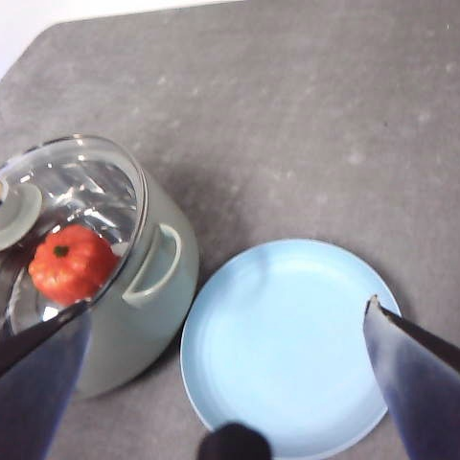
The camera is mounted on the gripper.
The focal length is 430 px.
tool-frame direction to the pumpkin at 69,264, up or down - down
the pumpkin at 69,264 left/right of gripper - left
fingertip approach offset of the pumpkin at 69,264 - 24.6cm
